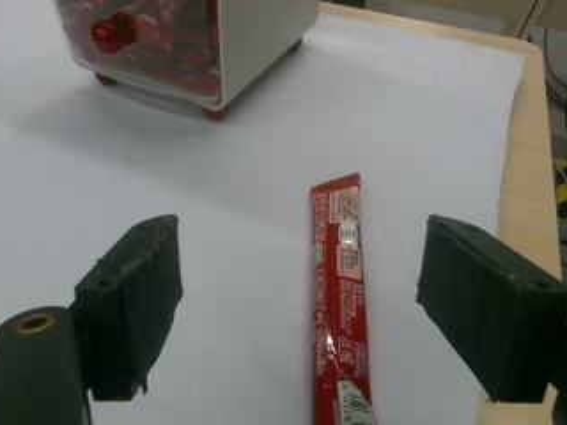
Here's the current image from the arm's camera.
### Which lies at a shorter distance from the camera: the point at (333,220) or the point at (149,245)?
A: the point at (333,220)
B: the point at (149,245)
B

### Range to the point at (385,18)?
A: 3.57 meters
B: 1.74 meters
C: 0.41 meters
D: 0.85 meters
C

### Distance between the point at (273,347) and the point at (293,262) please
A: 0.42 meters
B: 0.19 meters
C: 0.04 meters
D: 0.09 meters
C

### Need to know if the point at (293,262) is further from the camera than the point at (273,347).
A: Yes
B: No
A

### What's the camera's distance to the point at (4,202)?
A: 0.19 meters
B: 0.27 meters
A

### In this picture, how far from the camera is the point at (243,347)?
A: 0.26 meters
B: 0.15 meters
B

